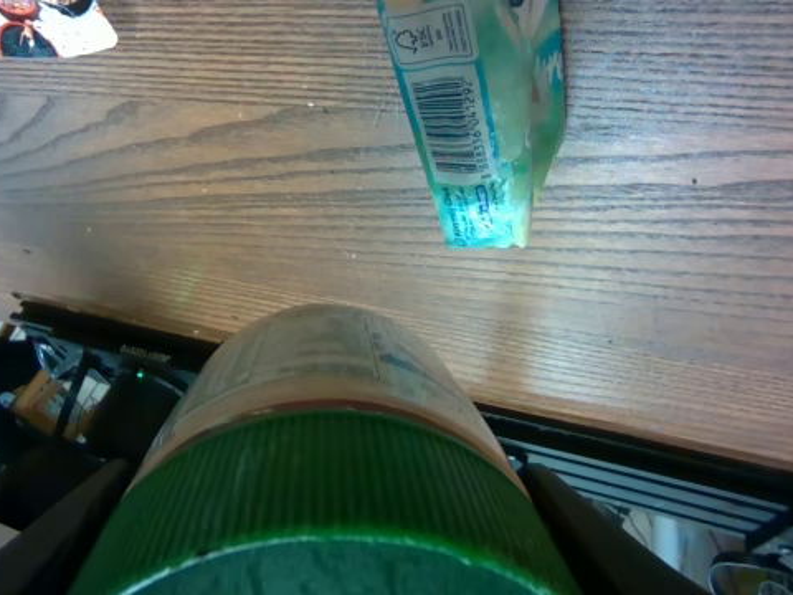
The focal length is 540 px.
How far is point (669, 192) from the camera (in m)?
0.176
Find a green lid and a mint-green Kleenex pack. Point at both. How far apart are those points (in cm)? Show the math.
Green lid: pixel (322, 503), depth ≈ 5.7 cm
Mint-green Kleenex pack: pixel (476, 48), depth ≈ 10.6 cm
Gap across the image ≈ 7.7 cm
Depth gap = 10.6 − 5.7 = 4.9 cm
Total distance = √(gap across the image² + depth gap²) = √(7.7² + 4.9²) = 9.1 cm
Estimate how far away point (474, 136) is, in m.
0.121
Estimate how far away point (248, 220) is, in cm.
26.6
